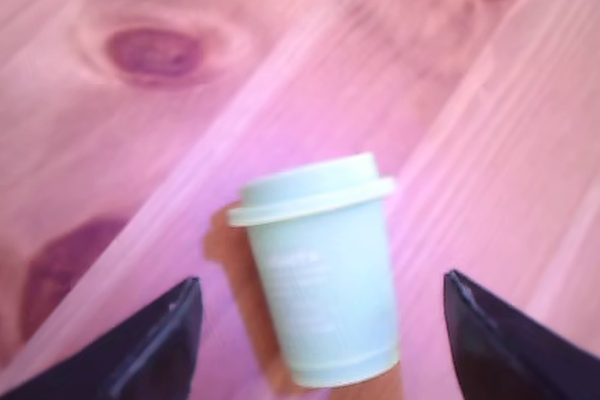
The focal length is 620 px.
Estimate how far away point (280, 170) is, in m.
0.155
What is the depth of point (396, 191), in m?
0.161
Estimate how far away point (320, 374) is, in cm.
13.1
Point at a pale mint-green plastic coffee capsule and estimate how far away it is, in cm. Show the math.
Location: (313, 218)
Edge pixels: (303, 168), (356, 380)
Apparent size = sqrt((356 - 303)^2 + (380 - 168)^2) = 219 px
Real size: about 4.6 cm
Depth = focal length * real size / apparent size = 620 * 4.6 / 219 = 13.0 cm
